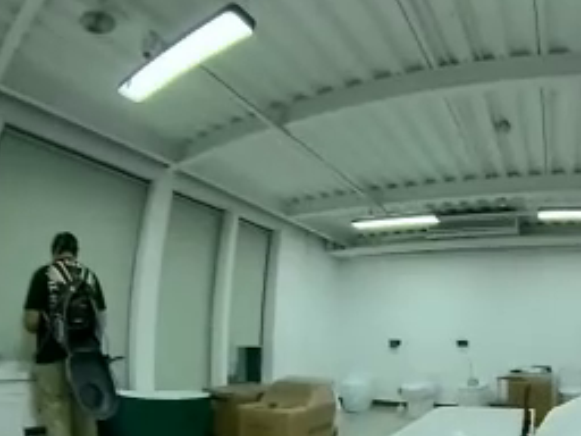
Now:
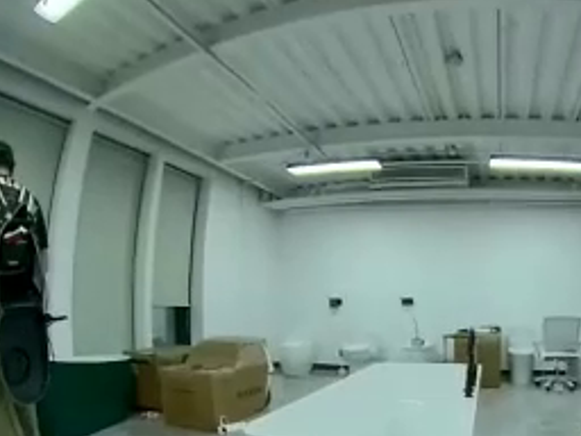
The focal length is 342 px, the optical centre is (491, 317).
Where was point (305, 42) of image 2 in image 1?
[367, 116]
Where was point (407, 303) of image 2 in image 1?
[462, 344]
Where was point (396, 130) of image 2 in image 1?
[451, 188]
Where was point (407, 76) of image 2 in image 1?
[460, 142]
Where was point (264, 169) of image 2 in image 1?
[330, 222]
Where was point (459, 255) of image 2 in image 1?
[511, 299]
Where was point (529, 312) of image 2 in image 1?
[579, 352]
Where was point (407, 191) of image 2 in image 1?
[462, 240]
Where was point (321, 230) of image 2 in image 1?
[381, 276]
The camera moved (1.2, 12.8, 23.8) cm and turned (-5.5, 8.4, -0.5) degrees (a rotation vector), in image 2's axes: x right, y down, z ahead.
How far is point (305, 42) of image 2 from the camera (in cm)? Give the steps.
Same point in image 1: (367, 116)
Lens distortion: too large to triangulate
Depth ≈ 196.9 cm
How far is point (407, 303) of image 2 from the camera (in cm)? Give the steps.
Same point in image 1: (462, 344)
Lens distortion: small
Without the rotation = (462, 344) rotated by (5.5, -8.4, 0.5) degrees = (411, 311)
Shift in y = 311 − 303 = 8 px, too small to triangulate
Depth ≈ 494.9 cm
